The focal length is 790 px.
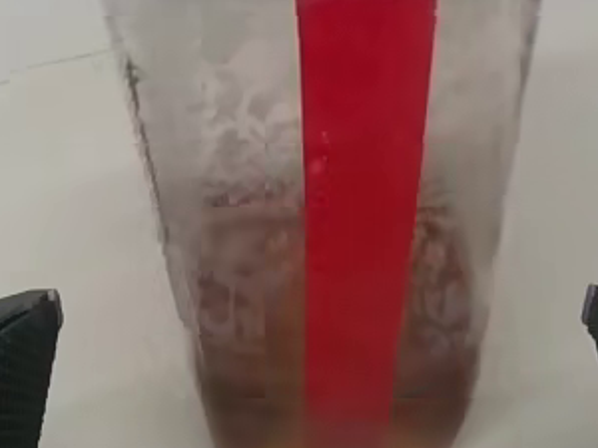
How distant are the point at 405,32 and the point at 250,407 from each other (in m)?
0.059

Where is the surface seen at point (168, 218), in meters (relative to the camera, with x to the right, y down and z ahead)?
(-0.017, -0.001, 0.098)

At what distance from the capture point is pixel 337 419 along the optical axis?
112mm

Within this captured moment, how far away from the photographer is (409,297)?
0.336 feet

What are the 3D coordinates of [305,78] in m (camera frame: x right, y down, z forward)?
(0.001, -0.015, 0.080)

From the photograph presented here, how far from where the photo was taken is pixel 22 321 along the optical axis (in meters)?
0.086

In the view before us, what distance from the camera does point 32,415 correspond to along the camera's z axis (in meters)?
0.089

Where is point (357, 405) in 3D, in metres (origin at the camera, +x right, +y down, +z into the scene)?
(0.008, 0.026, 0.111)

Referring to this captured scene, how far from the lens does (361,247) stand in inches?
3.69

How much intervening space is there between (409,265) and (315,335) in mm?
15

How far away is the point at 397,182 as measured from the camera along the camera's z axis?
0.089 meters

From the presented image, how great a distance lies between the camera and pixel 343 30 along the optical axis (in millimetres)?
78

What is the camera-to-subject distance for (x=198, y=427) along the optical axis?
122mm

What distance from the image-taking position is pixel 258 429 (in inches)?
4.51
